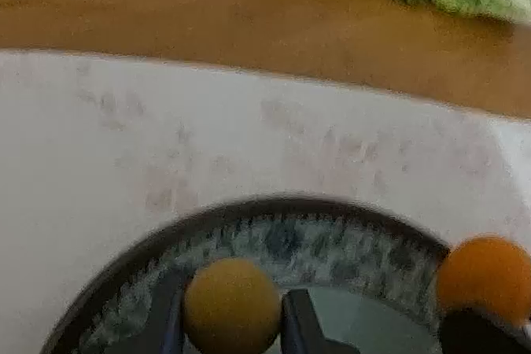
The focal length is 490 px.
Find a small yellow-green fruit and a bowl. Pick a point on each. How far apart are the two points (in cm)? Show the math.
Small yellow-green fruit: pixel (232, 310), depth ≈ 10.8 cm
Bowl: pixel (326, 237), depth ≈ 16.3 cm
Gap in the image plane ≈ 3.4 cm
Depth gap = 16.3 − 10.8 = 5.5 cm
Total distance = √(gap in the image plane² + depth gap²) = √(3.4² + 5.5²) = 6.5 cm
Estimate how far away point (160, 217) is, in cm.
16.7
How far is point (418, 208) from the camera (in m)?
0.199
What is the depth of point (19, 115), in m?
0.179
